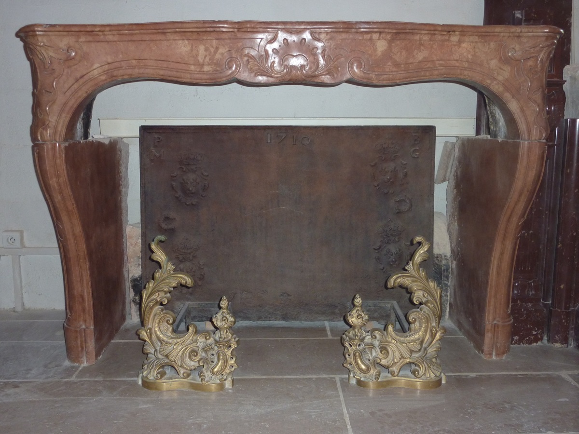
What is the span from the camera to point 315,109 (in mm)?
2121

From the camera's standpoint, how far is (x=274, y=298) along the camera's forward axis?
2.21 meters

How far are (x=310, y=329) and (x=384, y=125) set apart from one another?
921mm

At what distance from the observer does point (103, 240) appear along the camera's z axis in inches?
76.2

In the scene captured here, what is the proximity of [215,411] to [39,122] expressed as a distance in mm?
1057

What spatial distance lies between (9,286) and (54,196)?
0.89 meters

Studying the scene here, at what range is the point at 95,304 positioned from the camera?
1.84 meters

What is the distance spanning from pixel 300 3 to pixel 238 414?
60.6 inches

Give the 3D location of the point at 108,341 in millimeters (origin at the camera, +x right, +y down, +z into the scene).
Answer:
(-716, 491, 2002)

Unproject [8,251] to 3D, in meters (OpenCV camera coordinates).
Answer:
(-1.23, 0.15, 2.22)

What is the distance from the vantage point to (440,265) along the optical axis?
221 cm

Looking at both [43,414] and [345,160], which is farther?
[345,160]

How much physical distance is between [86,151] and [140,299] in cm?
64

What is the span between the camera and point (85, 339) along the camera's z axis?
5.96 ft

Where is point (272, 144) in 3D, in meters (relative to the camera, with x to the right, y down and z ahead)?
(-0.07, -0.30, 2.11)

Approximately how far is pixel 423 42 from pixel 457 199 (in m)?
0.78

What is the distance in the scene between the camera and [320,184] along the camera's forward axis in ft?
6.99

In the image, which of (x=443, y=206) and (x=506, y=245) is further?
(x=443, y=206)

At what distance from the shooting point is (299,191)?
7.01ft

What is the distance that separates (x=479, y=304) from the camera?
6.25ft

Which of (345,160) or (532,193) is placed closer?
(532,193)
